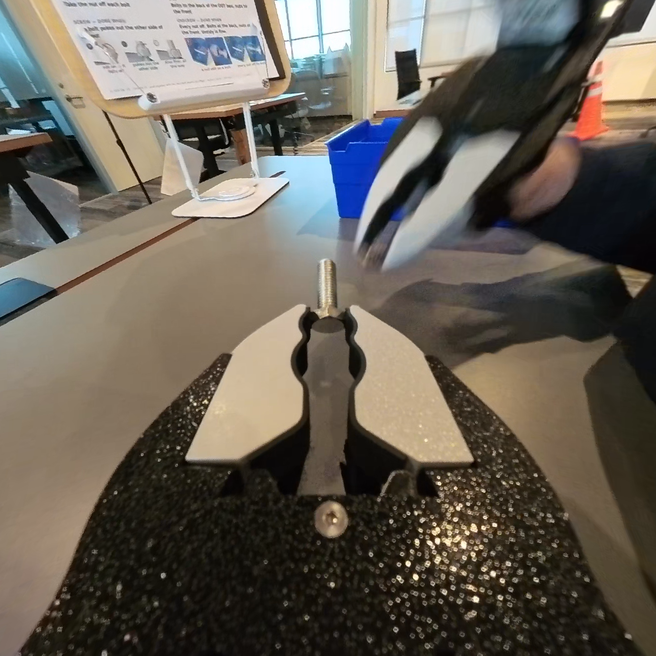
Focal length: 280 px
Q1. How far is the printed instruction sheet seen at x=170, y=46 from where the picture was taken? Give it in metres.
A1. about 0.405 m

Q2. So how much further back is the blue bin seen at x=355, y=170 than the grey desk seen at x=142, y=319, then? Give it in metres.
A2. about 0.090 m

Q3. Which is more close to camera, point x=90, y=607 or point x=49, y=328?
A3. point x=90, y=607

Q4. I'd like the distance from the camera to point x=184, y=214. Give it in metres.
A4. about 0.505 m

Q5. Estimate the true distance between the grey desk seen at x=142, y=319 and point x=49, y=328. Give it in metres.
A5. about 0.099 m

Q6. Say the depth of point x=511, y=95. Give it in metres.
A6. about 0.156 m

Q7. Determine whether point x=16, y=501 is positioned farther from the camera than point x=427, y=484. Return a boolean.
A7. true

